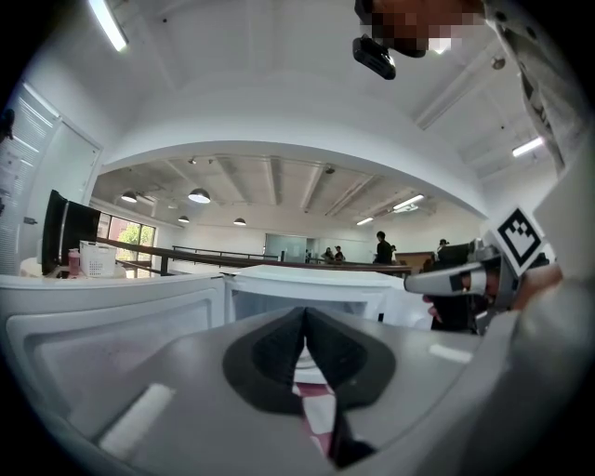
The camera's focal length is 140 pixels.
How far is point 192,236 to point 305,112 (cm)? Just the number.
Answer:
560
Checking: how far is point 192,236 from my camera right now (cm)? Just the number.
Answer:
472
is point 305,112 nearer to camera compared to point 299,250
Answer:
Yes.
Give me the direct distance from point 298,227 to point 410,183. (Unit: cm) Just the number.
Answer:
425
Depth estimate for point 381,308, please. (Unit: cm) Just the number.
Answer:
23
